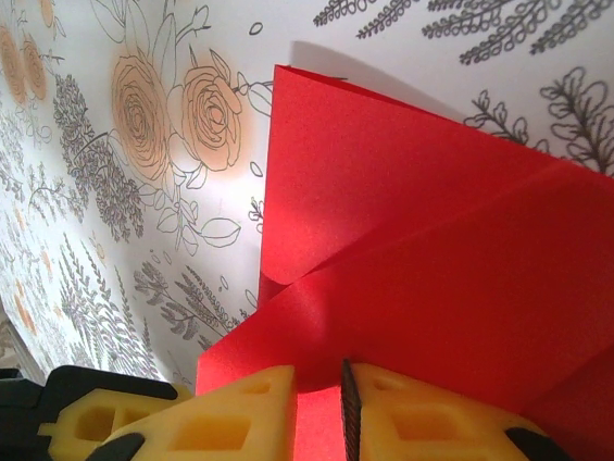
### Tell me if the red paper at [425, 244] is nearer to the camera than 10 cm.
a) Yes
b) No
a

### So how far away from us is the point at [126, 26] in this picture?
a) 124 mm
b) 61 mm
a

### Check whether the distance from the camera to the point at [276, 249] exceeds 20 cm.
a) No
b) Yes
a

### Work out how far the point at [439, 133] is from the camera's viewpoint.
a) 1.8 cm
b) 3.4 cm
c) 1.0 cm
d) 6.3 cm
d

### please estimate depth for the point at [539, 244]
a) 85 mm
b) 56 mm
b

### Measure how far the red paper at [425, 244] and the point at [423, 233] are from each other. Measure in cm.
0.2 cm

